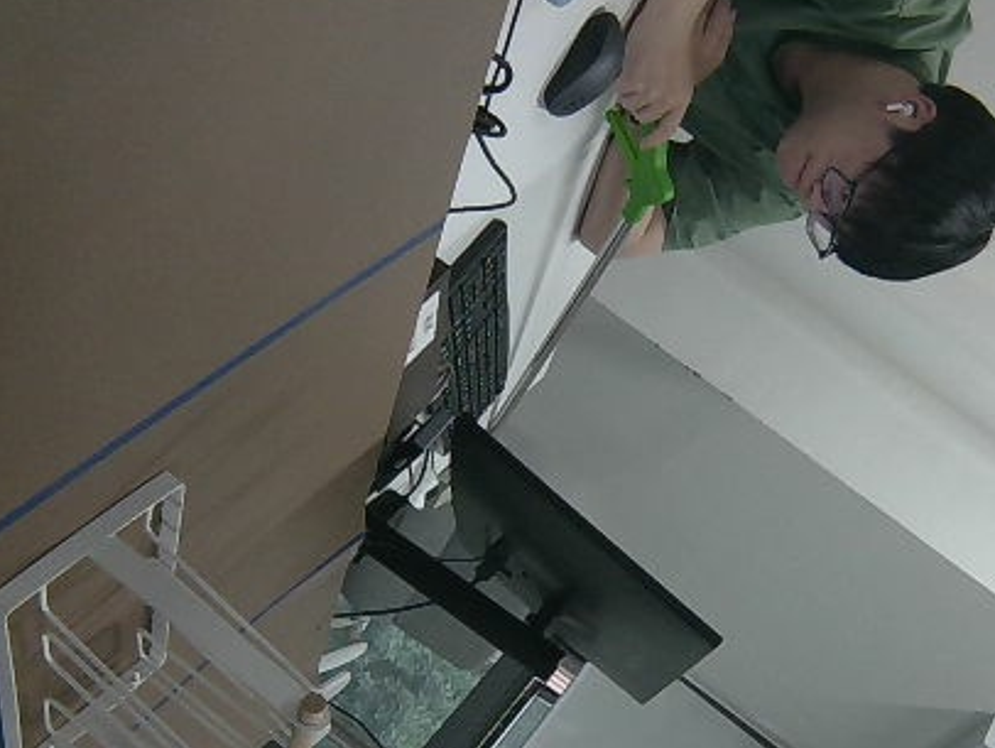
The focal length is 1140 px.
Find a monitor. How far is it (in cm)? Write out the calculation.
Pixel: (594, 604)
Opposite edges: (451, 478), (677, 675)
Apparent span = √((677 − 451)² + (675 − 478)²) = 300 px
Real span ≈ 31.2 cm
Depth = focal length × real span / apparent span = 1140 × 31.2 / 300 = 118.6 cm
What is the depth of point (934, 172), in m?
1.213
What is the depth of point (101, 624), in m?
0.746
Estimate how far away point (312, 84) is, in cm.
55.3
